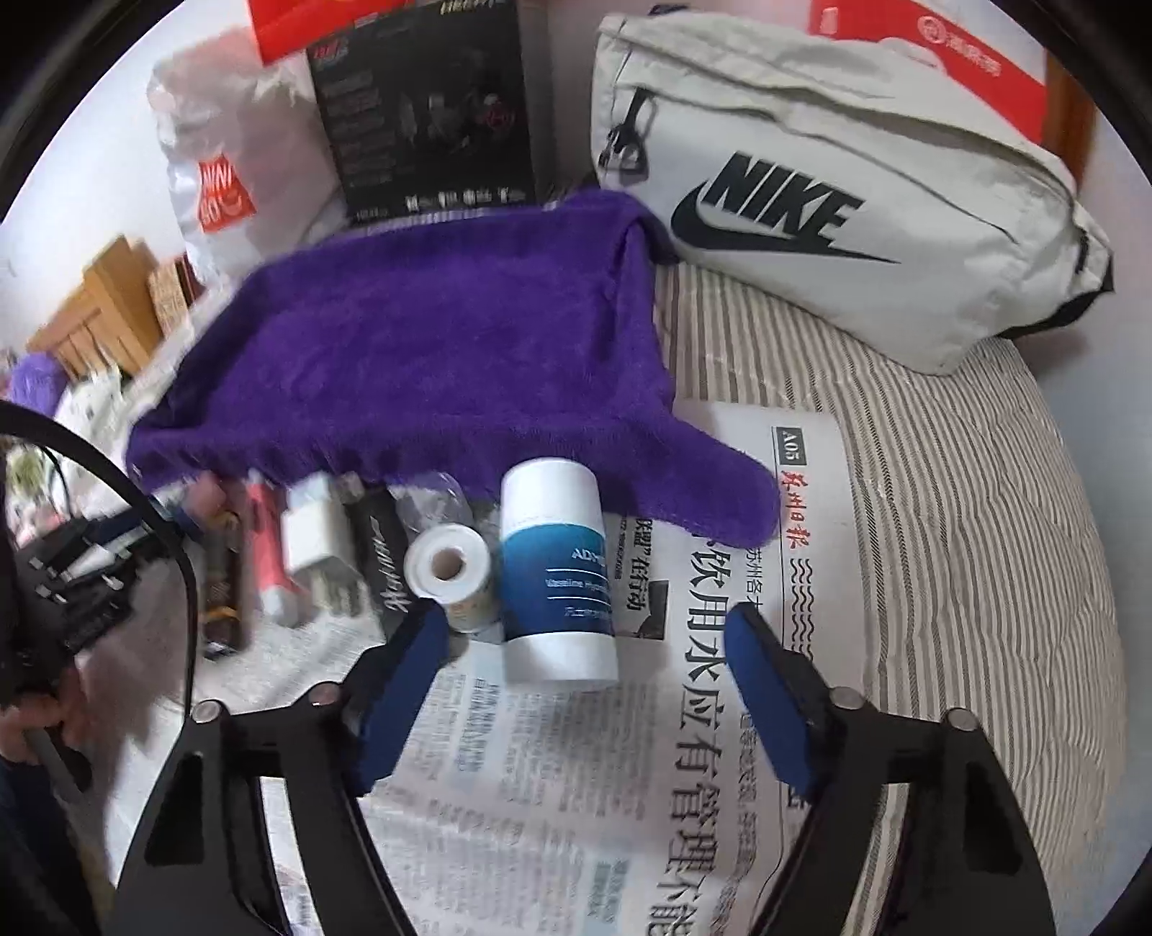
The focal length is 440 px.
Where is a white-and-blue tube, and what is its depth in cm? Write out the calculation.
Position in the image: (559, 577)
Opposite edges: (498, 579), (606, 568)
Apparent size = √((606 − 498)² + (579 − 568)²) = 109 px
Real size ≈ 3.4 cm
Depth = focal length × real size / apparent size = 440 × 3.4 / 109 = 13.7 cm
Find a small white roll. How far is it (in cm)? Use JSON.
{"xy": [451, 569], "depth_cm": 14.6}
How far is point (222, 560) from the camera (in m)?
0.161
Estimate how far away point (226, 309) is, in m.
0.251
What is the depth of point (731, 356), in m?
0.229
